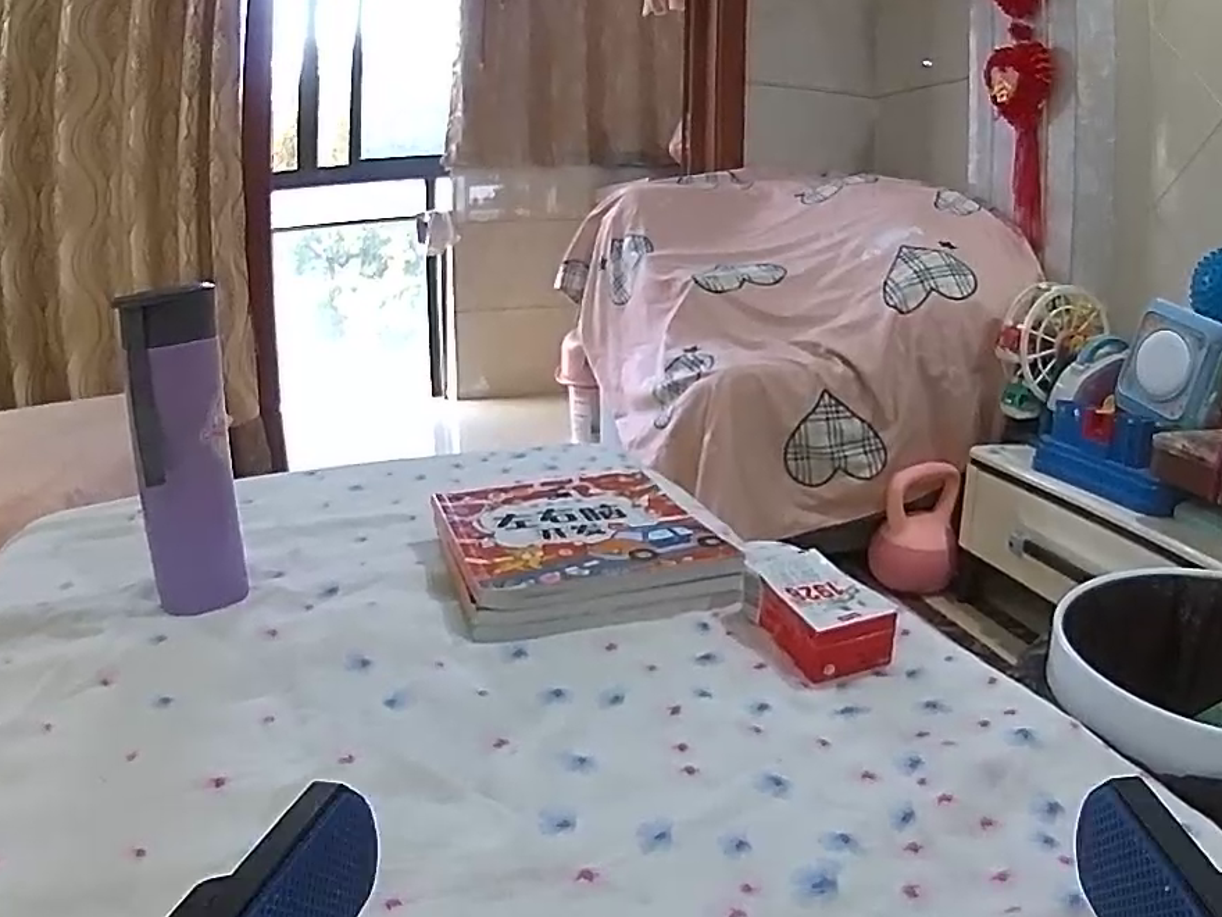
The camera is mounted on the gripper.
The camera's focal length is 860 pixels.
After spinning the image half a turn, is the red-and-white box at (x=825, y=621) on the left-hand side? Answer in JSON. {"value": "yes"}
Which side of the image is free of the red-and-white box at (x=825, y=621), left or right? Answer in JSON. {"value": "left"}
